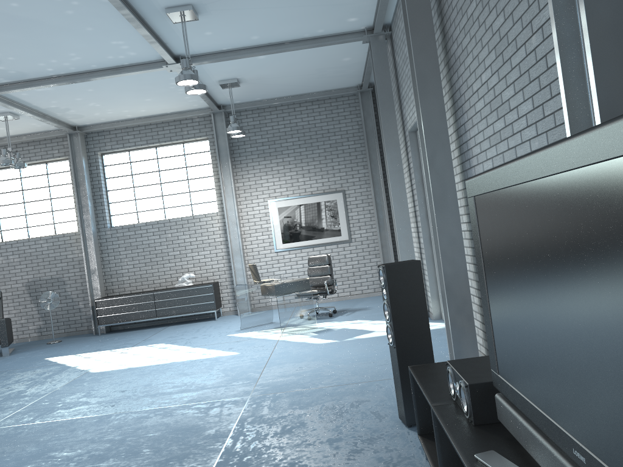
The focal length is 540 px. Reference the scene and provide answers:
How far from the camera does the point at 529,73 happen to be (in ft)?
9.50

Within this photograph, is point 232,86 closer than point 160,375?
No

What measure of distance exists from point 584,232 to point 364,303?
8.54 m

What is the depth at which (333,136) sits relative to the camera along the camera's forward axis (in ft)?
34.1

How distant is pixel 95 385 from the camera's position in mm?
5889

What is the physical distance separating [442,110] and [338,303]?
20.1 feet

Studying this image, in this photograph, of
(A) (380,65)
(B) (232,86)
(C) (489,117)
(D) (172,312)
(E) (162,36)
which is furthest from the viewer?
(D) (172,312)

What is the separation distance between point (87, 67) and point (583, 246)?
7.62 meters

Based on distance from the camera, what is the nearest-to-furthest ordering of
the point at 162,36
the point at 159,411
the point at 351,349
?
1. the point at 159,411
2. the point at 351,349
3. the point at 162,36

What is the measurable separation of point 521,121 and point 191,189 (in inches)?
331

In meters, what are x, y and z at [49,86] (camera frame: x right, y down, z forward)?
(-3.67, -2.07, 7.56)

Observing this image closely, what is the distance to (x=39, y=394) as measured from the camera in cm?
582

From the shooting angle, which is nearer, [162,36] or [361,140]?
[162,36]

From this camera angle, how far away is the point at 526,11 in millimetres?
2822

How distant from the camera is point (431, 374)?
2.78 metres

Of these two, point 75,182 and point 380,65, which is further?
point 75,182

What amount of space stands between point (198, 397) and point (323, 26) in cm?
488

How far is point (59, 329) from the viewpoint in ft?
34.8

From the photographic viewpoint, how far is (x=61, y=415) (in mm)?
4855

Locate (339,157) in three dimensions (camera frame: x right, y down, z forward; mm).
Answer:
(545, -1460, 10400)

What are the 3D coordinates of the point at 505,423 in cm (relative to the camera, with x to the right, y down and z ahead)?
(66, 64, 182)

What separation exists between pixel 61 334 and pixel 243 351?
566 centimetres

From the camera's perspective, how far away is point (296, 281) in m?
7.56
